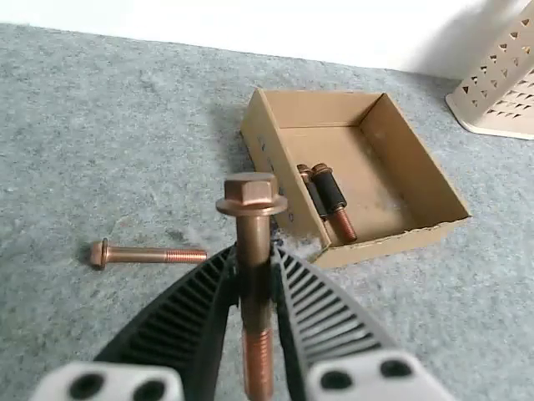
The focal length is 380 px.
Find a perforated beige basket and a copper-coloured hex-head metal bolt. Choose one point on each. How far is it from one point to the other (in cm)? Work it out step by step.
Perforated beige basket: pixel (492, 102), depth ≈ 46.2 cm
Copper-coloured hex-head metal bolt: pixel (104, 254), depth ≈ 23.4 cm
Gap across the image ≈ 40.7 cm
Depth gap = 46.2 − 23.4 = 22.8 cm
Total distance = √(gap across the image² + depth gap²) = √(40.7² + 22.8²) = 46.7 cm
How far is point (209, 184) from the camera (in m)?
0.310
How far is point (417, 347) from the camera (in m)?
0.284
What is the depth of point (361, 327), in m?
0.084
